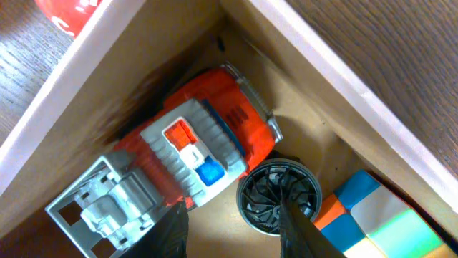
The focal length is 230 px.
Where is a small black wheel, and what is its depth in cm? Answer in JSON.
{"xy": [282, 176], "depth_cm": 13.9}
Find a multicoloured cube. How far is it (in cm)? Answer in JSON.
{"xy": [373, 226], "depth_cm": 11.6}
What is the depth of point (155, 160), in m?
0.10
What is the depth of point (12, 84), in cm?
17.4
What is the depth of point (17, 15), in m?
0.16
